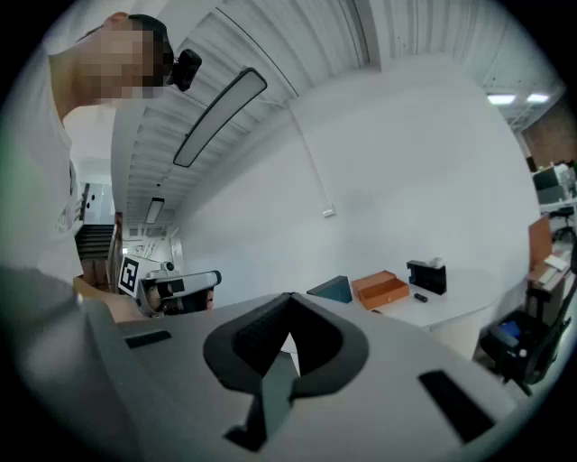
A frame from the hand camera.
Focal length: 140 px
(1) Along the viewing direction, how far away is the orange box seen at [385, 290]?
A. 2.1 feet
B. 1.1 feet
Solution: A
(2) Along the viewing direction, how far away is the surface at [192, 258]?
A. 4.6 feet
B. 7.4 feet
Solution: B
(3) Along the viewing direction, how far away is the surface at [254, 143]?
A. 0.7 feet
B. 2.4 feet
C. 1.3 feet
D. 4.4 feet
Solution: D
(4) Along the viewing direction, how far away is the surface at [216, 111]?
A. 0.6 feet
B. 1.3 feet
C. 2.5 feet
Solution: C
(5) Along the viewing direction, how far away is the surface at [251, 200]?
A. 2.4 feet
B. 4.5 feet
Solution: B
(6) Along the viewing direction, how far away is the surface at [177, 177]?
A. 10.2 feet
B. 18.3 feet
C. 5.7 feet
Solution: C
